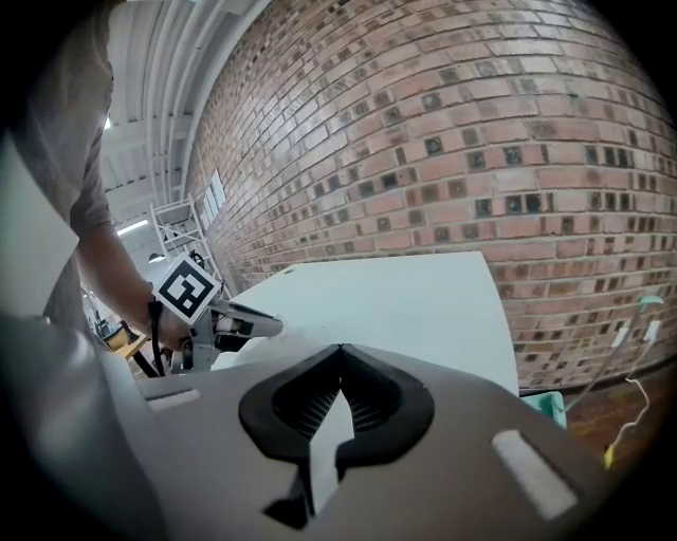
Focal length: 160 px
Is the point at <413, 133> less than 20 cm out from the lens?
Nope
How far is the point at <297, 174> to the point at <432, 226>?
Straight line: 53.7 cm.
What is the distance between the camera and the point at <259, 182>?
The camera is 73.8 cm from the point at <259, 182>.
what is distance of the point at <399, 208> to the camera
I'd say 43.7 cm.
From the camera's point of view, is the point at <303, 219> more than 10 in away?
Yep
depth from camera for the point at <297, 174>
58.7 cm.
